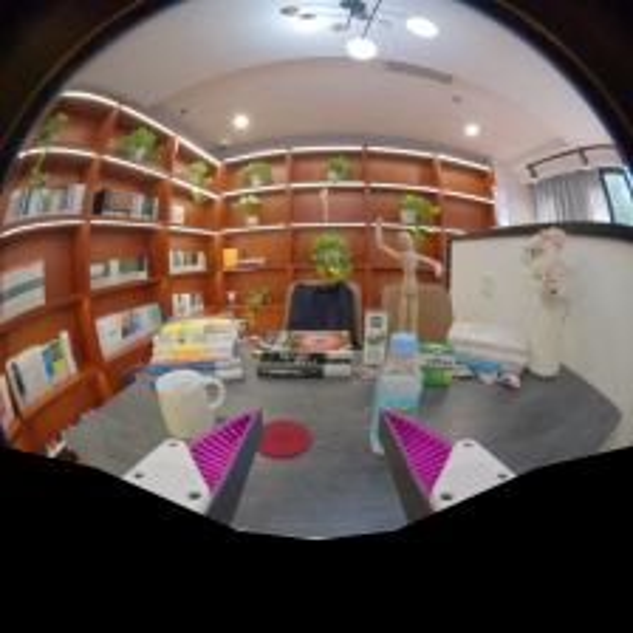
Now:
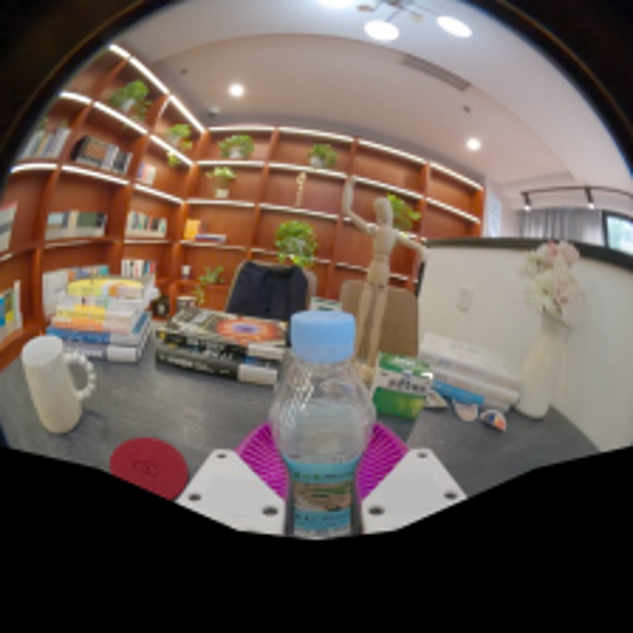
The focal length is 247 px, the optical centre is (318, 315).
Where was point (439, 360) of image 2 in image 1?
[463, 341]
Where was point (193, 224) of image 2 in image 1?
[231, 253]
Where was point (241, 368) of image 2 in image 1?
[326, 368]
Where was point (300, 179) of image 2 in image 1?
[323, 194]
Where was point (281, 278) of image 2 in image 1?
[329, 293]
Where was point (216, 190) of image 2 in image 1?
[246, 218]
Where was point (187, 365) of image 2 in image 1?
[285, 373]
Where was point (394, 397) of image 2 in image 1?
[431, 371]
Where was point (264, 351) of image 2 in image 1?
[339, 354]
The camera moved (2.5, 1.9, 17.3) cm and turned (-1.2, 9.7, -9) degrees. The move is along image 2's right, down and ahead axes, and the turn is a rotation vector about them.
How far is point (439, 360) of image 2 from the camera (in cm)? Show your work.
Match in image 1: (463, 341)
Lens distortion: too large to triangulate
Depth ≈ 42.1 cm
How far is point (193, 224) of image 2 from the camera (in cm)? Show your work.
Match in image 1: (231, 253)
Lens distortion: too large to triangulate
Depth ≈ 210.6 cm
